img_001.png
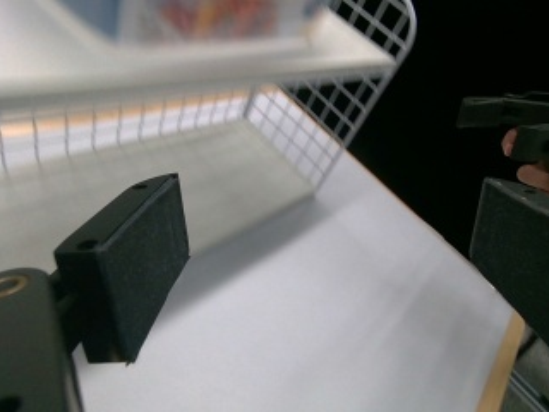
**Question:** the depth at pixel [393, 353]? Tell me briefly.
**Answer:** The image puts pixel [393, 353] at a depth of 0.378 m.

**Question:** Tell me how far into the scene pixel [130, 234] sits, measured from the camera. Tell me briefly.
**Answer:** From the lens, pixel [130, 234] is about 0.078 m away.

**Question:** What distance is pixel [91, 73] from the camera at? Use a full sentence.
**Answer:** From where the picture was taken, pixel [91, 73] is about 0.169 m away.

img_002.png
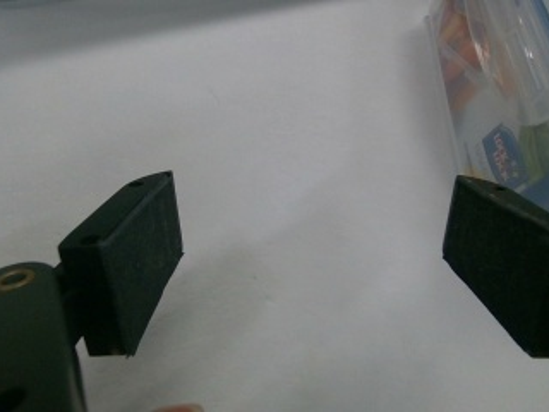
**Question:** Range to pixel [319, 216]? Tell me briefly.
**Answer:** From the lens, pixel [319, 216] is about 0.156 m away.

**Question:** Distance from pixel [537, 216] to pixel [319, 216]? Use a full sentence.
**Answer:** In the real scene, pixel [319, 216] and pixel [537, 216] are separated by 0.088 m, point to point.

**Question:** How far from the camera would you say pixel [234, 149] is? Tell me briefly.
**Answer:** The camera sees pixel [234, 149] at a depth of 0.162 m.

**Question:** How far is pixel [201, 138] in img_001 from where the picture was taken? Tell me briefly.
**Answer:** The depth of pixel [201, 138] in img_001 is 0.475 m.

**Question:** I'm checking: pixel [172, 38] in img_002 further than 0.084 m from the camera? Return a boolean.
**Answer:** True

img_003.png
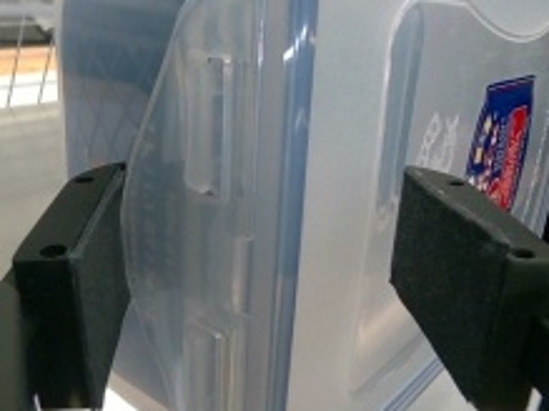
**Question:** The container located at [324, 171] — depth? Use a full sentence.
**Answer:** The range from the camera to the container located at [324, 171] is 0.102 m.

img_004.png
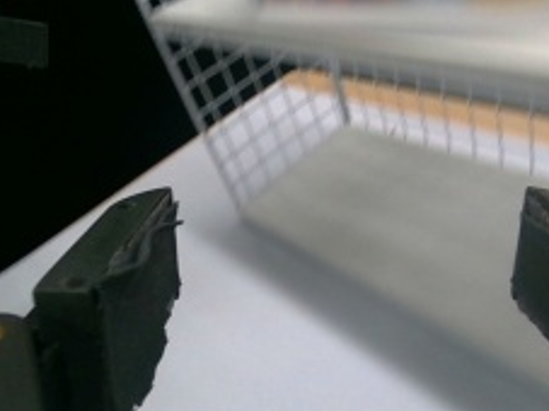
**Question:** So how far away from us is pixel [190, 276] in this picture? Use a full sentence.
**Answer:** From where the picture was taken, pixel [190, 276] is about 0.472 m away.

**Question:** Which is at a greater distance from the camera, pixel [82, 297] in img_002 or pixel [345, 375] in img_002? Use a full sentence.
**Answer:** Between pixel [345, 375] in img_002 and pixel [82, 297] in img_002, the one that lies farther from the camera is pixel [345, 375] in img_002.

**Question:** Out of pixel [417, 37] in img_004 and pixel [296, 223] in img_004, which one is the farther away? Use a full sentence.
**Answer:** When pixel [417, 37] in img_004 and pixel [296, 223] in img_004 are compared by camera distance, the farther is pixel [296, 223] in img_004.

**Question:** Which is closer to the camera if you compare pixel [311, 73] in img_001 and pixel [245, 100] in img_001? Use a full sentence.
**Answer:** The nearer to the camera, of pixel [311, 73] in img_001 and pixel [245, 100] in img_001, is pixel [311, 73] in img_001.

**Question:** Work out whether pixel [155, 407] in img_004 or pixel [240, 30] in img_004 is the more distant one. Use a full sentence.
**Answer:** From the camera's viewpoint, the farther of pixel [155, 407] in img_004 and pixel [240, 30] in img_004 is pixel [155, 407] in img_004.

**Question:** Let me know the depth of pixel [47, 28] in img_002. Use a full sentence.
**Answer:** Measured from the camera, pixel [47, 28] in img_002 is 0.172 m away.

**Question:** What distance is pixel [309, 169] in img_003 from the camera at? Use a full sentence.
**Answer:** From where the picture was taken, pixel [309, 169] in img_003 is about 0.097 m away.

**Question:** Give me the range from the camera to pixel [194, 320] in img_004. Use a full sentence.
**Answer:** Seen from the camera, pixel [194, 320] in img_004 lies at a depth of 0.431 m.

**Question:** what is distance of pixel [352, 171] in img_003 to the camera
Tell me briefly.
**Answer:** Pixel [352, 171] in img_003 is at a depth of 0.111 m.

